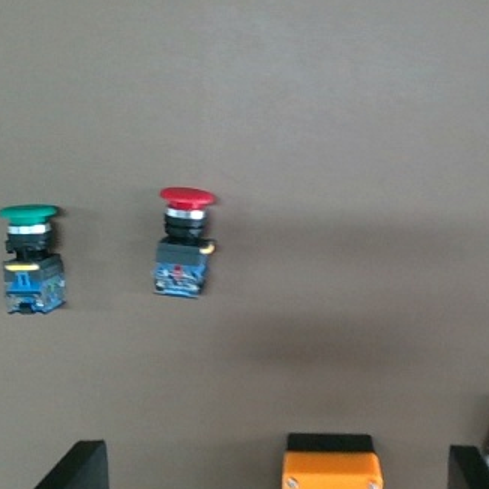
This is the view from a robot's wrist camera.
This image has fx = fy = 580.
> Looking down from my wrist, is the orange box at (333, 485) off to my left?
no
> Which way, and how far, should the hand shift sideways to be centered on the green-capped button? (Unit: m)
left by 0.195
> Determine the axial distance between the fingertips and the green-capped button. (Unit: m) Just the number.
0.257
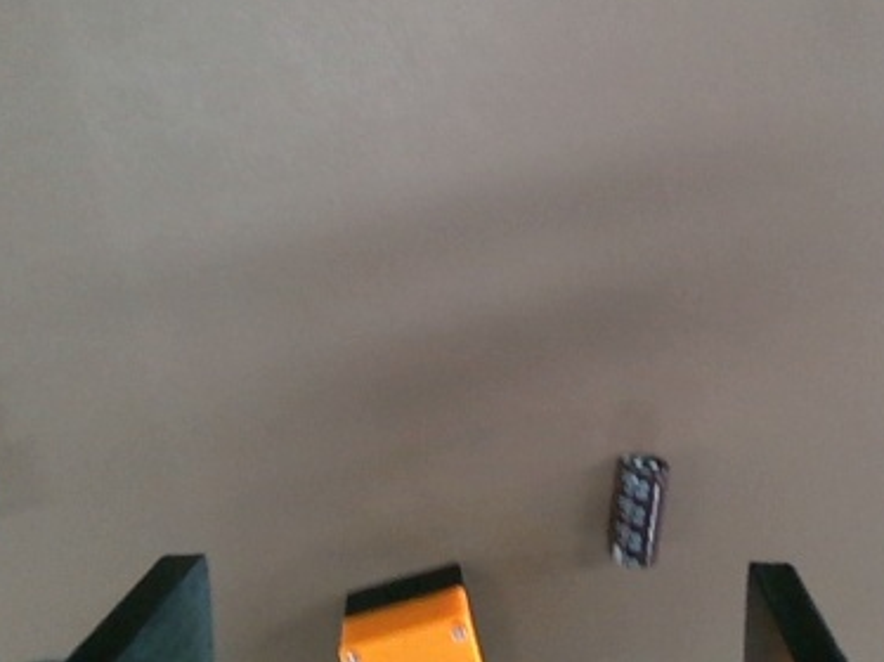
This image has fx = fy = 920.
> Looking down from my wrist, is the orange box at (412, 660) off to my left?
yes
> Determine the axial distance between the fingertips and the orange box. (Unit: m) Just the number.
0.312
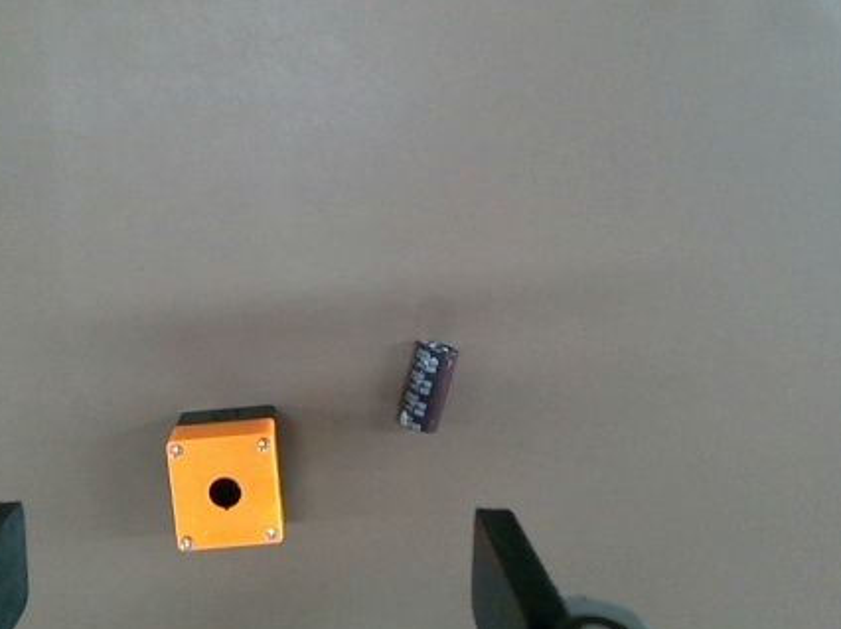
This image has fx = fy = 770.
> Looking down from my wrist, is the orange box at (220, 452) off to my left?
yes
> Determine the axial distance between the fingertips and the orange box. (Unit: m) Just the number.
0.336
